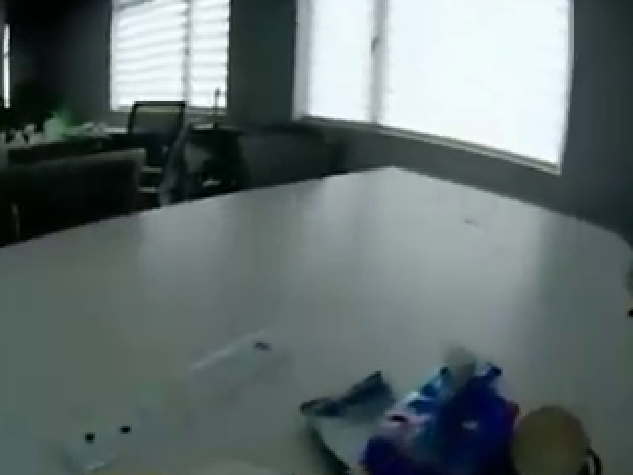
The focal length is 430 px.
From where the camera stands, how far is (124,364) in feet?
1.352

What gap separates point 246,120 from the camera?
306.4 centimetres

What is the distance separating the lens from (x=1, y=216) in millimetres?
930

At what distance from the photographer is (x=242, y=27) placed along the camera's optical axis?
2.885m

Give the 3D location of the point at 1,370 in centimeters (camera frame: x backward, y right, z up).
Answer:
(-36.5, -34.6, -14.3)

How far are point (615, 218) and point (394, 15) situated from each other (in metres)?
1.638

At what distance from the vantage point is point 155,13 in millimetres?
3483

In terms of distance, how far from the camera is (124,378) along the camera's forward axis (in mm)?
390

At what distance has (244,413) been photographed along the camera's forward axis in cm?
36.7

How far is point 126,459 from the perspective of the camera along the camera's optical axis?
295 mm

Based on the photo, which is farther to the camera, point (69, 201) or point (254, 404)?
point (69, 201)

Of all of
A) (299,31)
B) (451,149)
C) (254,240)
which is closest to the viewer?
(254,240)

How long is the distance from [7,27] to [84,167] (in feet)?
15.303

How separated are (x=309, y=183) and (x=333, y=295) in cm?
62.6

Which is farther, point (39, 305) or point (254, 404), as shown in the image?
point (39, 305)

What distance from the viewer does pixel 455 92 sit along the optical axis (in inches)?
86.58

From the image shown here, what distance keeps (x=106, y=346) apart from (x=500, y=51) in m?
2.260

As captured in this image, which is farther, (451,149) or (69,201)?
(451,149)

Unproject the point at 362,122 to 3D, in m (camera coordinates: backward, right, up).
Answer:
(-2.585, 0.290, 0.705)

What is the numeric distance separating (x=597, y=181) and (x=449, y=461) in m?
2.016

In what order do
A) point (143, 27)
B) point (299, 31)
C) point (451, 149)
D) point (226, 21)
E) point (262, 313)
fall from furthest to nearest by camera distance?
point (143, 27) → point (226, 21) → point (299, 31) → point (451, 149) → point (262, 313)

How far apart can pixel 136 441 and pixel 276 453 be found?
4.80 inches

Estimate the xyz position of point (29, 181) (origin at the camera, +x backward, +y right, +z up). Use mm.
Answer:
(-860, -677, 149)
